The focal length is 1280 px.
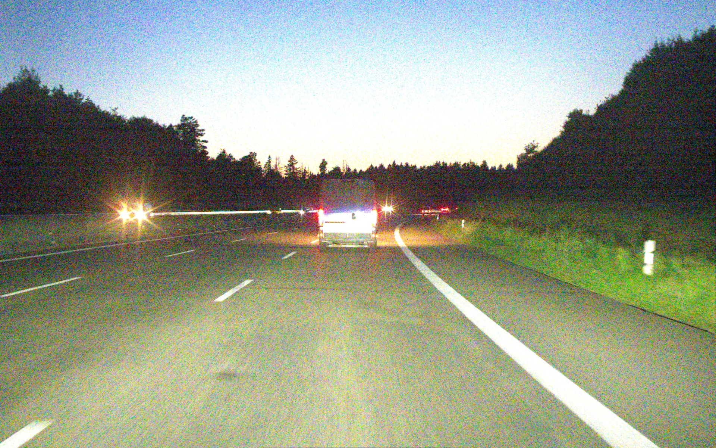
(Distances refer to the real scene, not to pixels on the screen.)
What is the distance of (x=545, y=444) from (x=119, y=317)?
1041 centimetres

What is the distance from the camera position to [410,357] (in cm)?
1360

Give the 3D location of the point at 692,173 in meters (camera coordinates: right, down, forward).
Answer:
(10.67, -1.46, 40.44)

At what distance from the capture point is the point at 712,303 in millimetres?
18426

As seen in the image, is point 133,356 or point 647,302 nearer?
point 133,356

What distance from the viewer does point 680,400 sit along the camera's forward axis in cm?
1068

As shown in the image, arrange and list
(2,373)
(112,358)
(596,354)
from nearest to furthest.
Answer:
(2,373) < (112,358) < (596,354)

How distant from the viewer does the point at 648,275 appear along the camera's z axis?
23156 mm

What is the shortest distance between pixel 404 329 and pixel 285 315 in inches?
99.8

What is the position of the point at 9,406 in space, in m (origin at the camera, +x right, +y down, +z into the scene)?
(-2.66, 1.43, 9.82)

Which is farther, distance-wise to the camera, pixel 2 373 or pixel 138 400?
pixel 2 373

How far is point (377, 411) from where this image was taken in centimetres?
984

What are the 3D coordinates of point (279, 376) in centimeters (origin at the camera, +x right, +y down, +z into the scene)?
(-71, 146, 1195)

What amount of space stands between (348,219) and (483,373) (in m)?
29.9

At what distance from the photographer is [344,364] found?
12.8 meters

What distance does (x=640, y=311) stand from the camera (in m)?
20.4

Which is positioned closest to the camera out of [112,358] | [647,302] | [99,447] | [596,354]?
[99,447]

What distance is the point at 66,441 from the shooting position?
8454 millimetres

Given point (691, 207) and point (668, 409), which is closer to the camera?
point (668, 409)

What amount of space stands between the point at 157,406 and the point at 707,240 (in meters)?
22.3

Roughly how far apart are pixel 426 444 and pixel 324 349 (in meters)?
5.75

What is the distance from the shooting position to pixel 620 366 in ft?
42.9

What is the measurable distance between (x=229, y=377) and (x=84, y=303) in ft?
29.2
